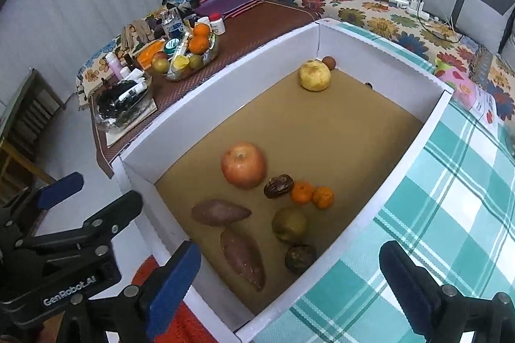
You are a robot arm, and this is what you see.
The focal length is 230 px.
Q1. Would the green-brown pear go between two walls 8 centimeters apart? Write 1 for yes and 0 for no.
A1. 1

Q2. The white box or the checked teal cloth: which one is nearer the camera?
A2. The white box.

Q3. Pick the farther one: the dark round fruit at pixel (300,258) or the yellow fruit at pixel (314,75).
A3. The yellow fruit.

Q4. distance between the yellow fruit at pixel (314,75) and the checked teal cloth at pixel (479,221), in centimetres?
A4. 40.9 centimeters.

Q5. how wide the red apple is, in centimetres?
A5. 6.8 centimeters.

